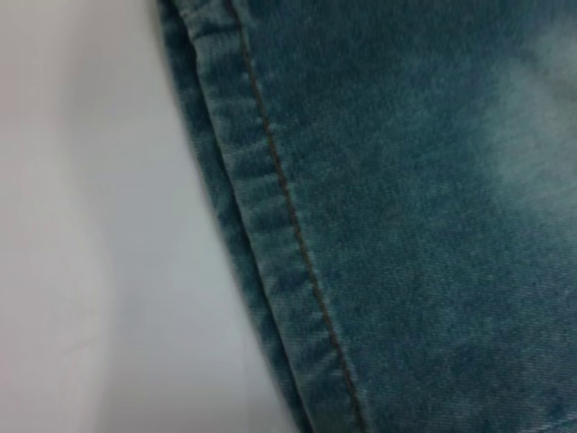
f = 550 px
The distance from the camera to the surface at [147, 149] is 7.5 in.
Looking through the camera, the surface at [80, 123] is about 7.4 in away.
The distance between the lens and the surface at [421, 91] is 8.0 in.
The estimated depth of the surface at [324, 25] from the camera is 7.9 in.
The distance between the lens and the surface at [234, 378] is 7.6 in.
Along the camera's viewing axis, the surface at [507, 78] is 8.2 in out.
A string stretched from the surface at [421, 91] to the surface at [507, 78] would measure 1.3 in.
